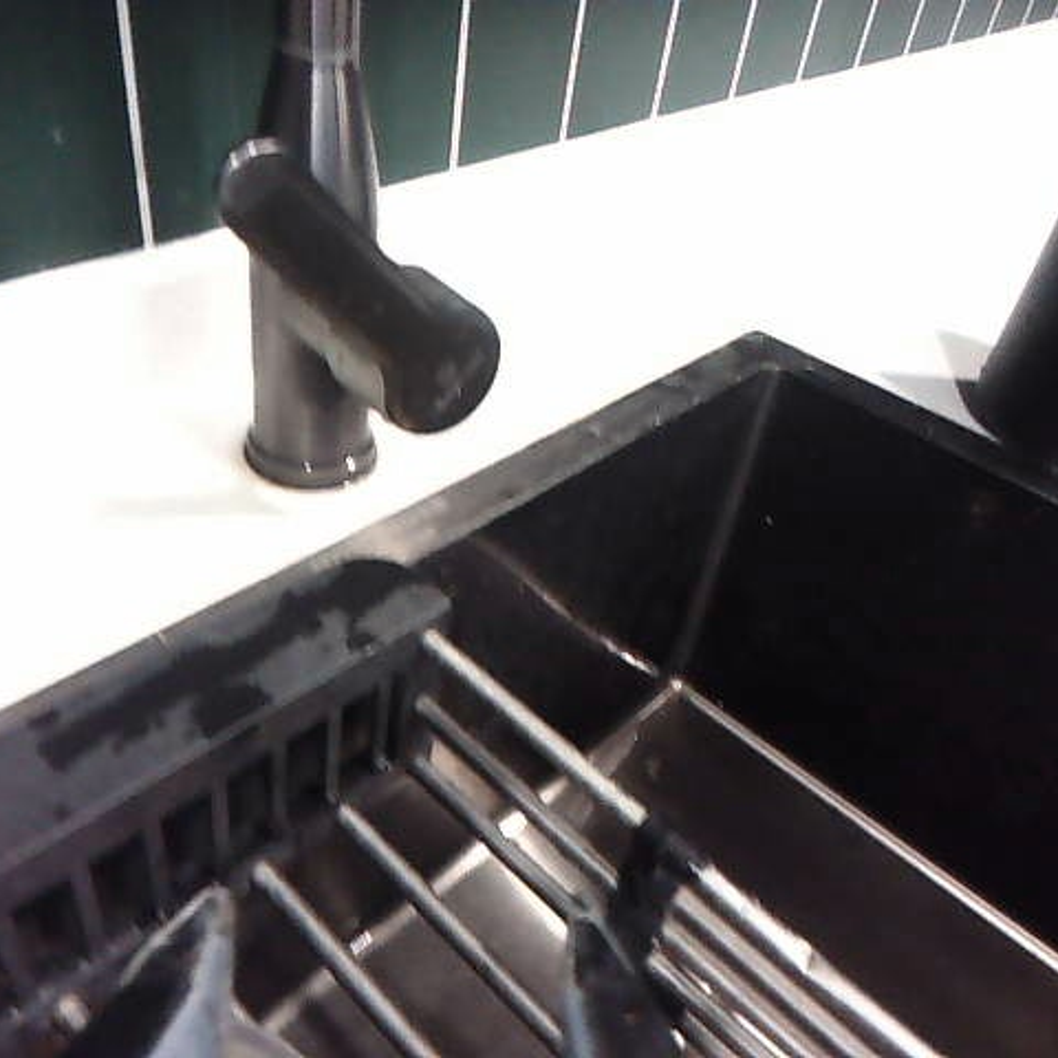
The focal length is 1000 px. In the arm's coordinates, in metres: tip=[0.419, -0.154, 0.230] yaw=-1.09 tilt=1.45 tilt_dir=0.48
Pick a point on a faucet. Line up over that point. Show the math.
Faucet: at (355, 331)
Going straight down, the gripper lands: below the image
Gap right in the image: about -0.027 m
Gap up in the image: about 0.186 m
Image right, in the arm's axes = (cos(yaw), sin(yaw)) = (cos(-1.09), sin(-1.09)) = (0.462, -0.887)
Image up, in the arm's axes = (-sin(yaw), cos(yaw)) = (0.887, 0.462)
Move = gap right * image right + gap up * image up = -0.027 * (0.462, -0.887) + 0.186 * (0.887, 0.462) = (0.153, 0.110) m
New position = tip + move = (0.419, -0.154) + (0.153, 0.110) = (0.572, -0.044) m
Distance to move = sqrt(0.153^2 + 0.110^2) = 0.188 m
Lined up already (within 0.02 m)? 0.188 >= 0.02, so no
